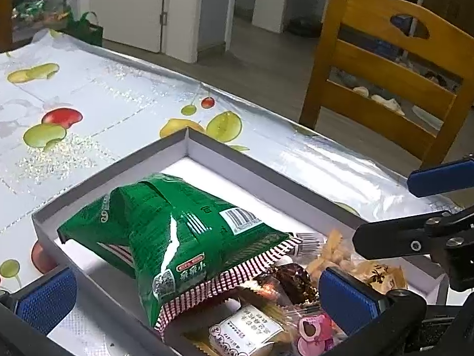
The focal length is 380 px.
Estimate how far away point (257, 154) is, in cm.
42.9
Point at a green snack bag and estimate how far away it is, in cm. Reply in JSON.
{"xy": [166, 233], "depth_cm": 20.5}
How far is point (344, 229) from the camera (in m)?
0.328
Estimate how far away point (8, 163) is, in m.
0.394
